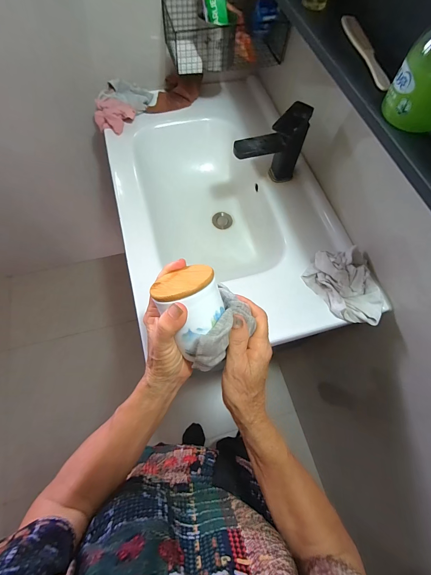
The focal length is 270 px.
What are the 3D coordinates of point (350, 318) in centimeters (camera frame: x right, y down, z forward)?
(26.1, 6.0, 52.5)

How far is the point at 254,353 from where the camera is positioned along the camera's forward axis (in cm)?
28.7

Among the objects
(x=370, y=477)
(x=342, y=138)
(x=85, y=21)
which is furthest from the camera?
(x=370, y=477)

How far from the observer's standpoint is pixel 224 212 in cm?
78.2

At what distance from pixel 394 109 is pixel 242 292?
36.7 centimetres

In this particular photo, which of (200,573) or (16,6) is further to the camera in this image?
(16,6)

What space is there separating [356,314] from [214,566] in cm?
43.9

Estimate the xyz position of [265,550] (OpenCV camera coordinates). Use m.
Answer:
(0.045, 0.235, 0.242)

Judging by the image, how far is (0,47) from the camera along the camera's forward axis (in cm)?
74.4

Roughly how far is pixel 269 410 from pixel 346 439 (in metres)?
0.313

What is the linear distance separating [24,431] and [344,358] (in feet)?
4.526

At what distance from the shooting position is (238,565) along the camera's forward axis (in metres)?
0.226

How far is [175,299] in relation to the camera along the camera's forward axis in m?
0.257

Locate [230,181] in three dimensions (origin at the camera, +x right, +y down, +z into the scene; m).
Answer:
(0.045, -0.321, 0.817)

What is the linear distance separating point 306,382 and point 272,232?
0.837 meters

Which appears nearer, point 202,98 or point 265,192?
point 265,192

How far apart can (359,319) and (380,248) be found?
156 mm

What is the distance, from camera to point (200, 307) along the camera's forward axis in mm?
268

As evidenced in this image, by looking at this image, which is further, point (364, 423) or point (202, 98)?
point (364, 423)

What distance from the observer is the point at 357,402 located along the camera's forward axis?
1.060 metres

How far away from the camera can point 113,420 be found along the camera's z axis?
1.002 ft

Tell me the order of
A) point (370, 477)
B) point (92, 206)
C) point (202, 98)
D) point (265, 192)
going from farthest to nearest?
1. point (92, 206)
2. point (370, 477)
3. point (202, 98)
4. point (265, 192)

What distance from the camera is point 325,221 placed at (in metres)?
0.627
